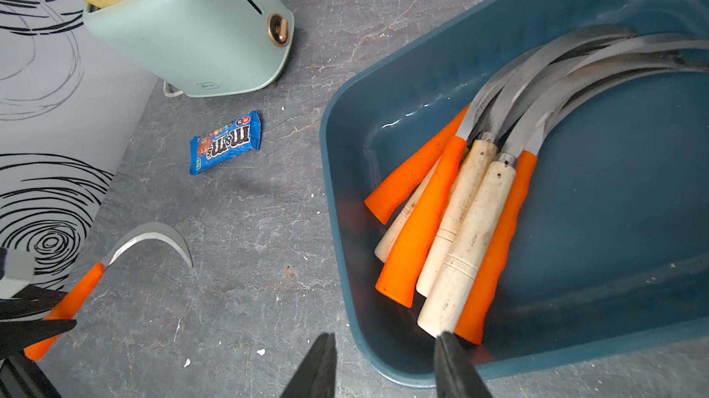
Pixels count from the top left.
The orange-handled sickle at (396, 187) is located 196mm from the end effector's fingertips.
With respect to the fingers, the shallow dark teal plastic tray at (659, 249) is located on the right.
Looking down the gripper's axis, the fingertips are behind the shallow dark teal plastic tray at (659, 249) by 106mm.
